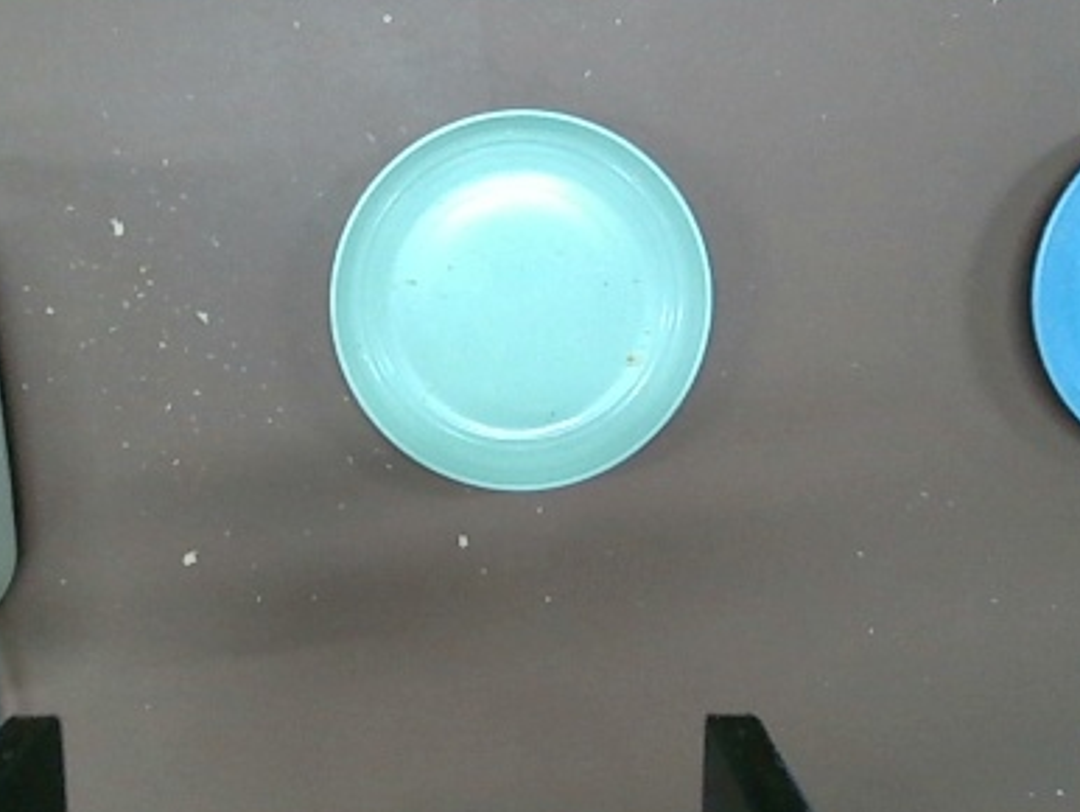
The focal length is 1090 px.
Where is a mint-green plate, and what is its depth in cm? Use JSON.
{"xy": [519, 287], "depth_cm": 58.1}
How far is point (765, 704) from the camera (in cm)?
61.6
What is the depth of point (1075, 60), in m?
0.575
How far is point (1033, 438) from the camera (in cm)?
59.9
